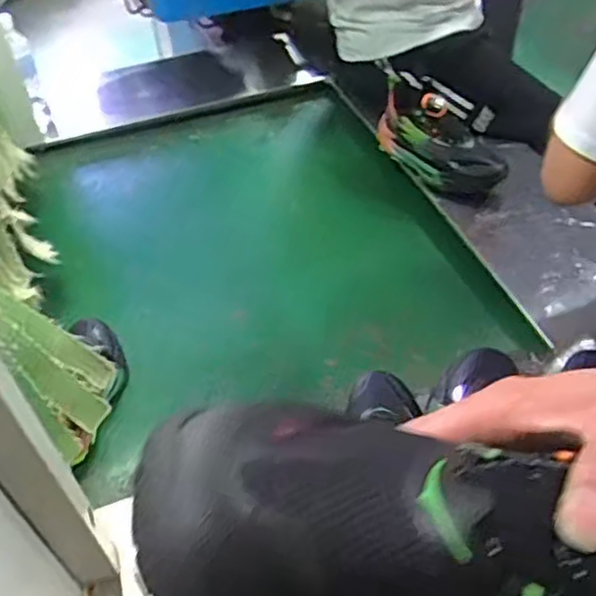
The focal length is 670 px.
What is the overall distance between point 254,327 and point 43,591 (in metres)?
0.544

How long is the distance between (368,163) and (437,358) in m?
0.404

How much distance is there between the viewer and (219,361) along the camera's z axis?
3.280ft

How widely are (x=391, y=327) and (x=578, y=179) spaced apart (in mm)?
359

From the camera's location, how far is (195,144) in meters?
1.311

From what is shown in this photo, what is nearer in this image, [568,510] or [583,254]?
[568,510]

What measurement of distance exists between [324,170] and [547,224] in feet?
1.283

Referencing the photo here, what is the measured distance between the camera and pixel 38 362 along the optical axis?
73.7 centimetres

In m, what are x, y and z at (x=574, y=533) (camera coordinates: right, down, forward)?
(0.086, 0.073, 0.208)

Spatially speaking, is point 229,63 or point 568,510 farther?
point 229,63

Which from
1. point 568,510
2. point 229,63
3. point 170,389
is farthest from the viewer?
point 229,63

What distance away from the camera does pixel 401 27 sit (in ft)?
4.318

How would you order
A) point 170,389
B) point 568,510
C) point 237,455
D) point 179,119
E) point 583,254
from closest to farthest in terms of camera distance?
point 237,455 → point 568,510 → point 170,389 → point 583,254 → point 179,119

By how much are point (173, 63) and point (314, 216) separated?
624 mm

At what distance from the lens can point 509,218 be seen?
1.102 metres

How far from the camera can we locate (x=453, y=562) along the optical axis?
193 millimetres

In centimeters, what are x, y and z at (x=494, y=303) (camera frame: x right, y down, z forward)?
(29.6, 0.9, 101.4)

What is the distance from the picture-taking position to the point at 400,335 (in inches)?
40.02

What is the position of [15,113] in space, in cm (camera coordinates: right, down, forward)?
(-50.4, -33.0, 118.9)

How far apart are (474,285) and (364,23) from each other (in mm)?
621

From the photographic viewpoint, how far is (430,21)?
4.311 ft

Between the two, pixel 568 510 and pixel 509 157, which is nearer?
pixel 568 510

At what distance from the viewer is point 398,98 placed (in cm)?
124.0
